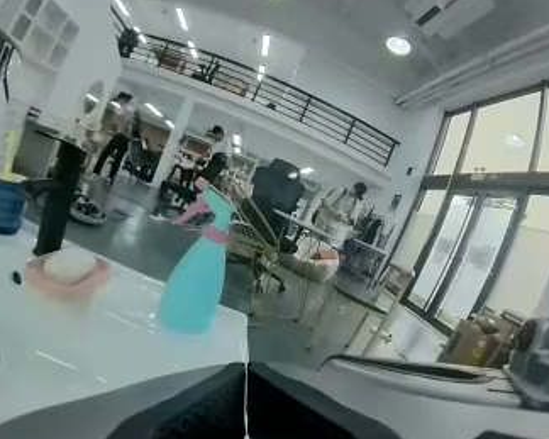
distance camera the spot at (49, 211)
Use a full sentence.
The z-distance from the camera to the spot at (49, 211) is 0.29 m.
How do the spot at (299, 304) and the spot at (468, 158) compare, which is closer to the camera? Use a full sentence.
Between the spot at (299, 304) and the spot at (468, 158), the lens is nearest to the spot at (299, 304).
Tell me how far it is between the spot at (468, 158) and the spot at (270, 199). Use a full sentence.
The 3D distance between the spot at (468, 158) and the spot at (270, 199) comes to 4.42 m.
Compare the depth of the spot at (412, 44) and the spot at (156, 233). Which is farther? Use a full sentence.
Of the pair the spot at (412, 44) and the spot at (156, 233), the one farther out is the spot at (412, 44).
What's the camera's distance to the spot at (270, 199)? Use a full sentence.
Measured from the camera, the spot at (270, 199) is 2.41 m away.
What's the distance to the spot at (90, 99) from the camera position? Use a full sentence.
The camera is separated from the spot at (90, 99) by 3.18 m.
what's the real distance the spot at (156, 233) to the spot at (299, 304)
Reply in plain English.
Straight-line distance, the spot at (156, 233) to the spot at (299, 304): 1.53 m.
